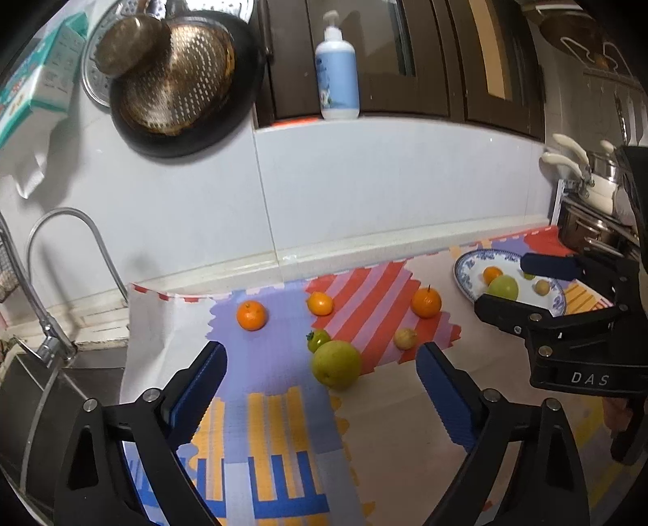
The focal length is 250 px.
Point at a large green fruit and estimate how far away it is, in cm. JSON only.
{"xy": [336, 364], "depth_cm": 21.5}
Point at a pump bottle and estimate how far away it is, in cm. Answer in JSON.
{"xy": [337, 73], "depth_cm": 26.2}
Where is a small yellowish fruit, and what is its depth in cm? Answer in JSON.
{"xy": [406, 338], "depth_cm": 25.5}
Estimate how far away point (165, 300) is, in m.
0.330
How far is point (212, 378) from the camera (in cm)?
9.1
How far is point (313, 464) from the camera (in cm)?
16.7
